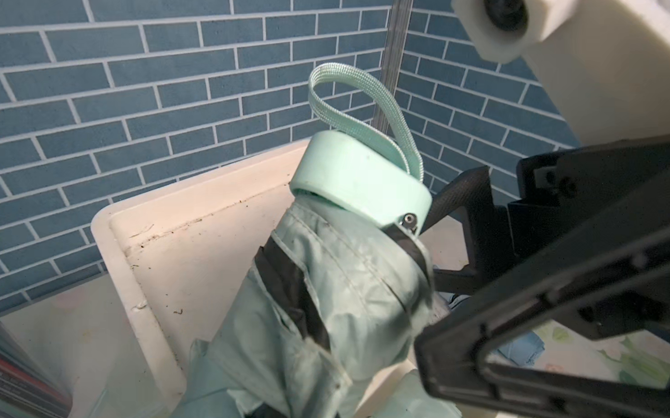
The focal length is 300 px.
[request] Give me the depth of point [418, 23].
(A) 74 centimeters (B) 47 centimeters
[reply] A
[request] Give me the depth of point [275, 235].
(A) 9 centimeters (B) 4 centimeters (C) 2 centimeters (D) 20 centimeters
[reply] A
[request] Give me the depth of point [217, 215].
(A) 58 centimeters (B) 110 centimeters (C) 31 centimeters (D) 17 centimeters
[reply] C
